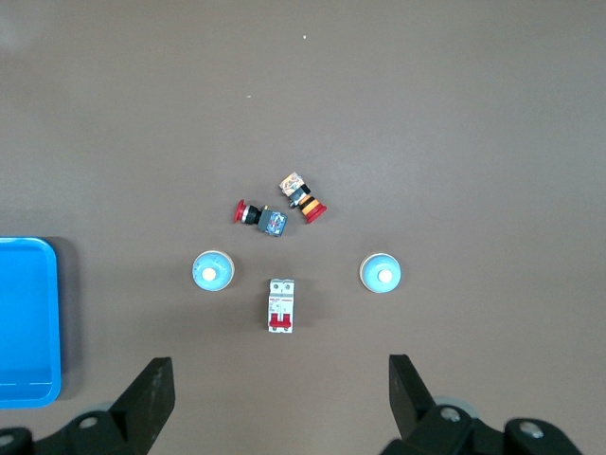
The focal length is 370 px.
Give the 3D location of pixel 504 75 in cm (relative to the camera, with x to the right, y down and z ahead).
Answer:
(31.7, -24.5, 57.9)

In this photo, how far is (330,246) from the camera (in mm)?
588

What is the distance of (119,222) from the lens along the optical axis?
576 millimetres

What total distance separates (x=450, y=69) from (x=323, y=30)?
0.21 meters

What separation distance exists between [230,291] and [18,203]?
1.181 ft

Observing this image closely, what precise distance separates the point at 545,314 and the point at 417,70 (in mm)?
450

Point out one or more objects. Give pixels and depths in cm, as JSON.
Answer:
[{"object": "table", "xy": [281, 388], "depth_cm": 59.7}]

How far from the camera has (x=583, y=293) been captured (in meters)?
0.60

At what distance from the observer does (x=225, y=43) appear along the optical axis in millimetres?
566

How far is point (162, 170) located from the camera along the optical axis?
574mm

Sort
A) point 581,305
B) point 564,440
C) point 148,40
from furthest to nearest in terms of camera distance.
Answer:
point 581,305
point 148,40
point 564,440

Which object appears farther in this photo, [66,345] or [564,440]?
[66,345]

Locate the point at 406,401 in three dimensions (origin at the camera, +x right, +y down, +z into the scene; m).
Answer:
(0.034, 0.057, 0.121)

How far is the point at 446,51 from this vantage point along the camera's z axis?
22.65 inches

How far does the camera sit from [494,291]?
1.960 ft

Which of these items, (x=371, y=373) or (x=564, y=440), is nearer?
(x=564, y=440)

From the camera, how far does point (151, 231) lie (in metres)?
0.58

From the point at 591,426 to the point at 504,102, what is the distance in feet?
1.83
